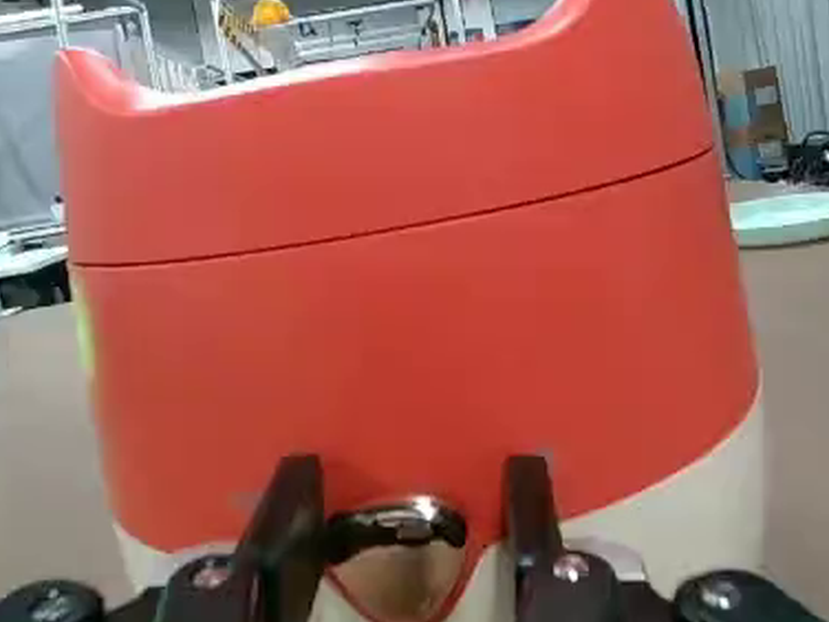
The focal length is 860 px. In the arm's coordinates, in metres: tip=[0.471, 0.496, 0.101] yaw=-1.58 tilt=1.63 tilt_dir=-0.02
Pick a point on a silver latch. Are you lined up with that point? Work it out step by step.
Silver latch: at (391, 530)
Spot straight below the gripper: (421, 494)
Error right in the picture ≈ -0.005 m
Error up in the picture ≈ -0.004 m
Picture right, in the arm's axes = (cos(yaw), sin(yaw)) = (cos(-1.58), sin(-1.58)) = (-0.009, -1.000)
Picture up, in the arm's axes = (-sin(yaw), cos(yaw)) = (1.000, -0.009)
Move = error right × picture right + error up × picture up = -0.005 × (-0.009, -1.000) + (-0.004) × (1.000, -0.009) = (-0.004, 0.005) m
Goal = tip + move = (0.471, 0.496) + (-0.004, 0.005) = (0.467, 0.501) m
Distance to move = √((-0.004)² + 0.005²) = 0.006 m
Lined up (within 0.02 m)? 0.006 < 0.02, so yes
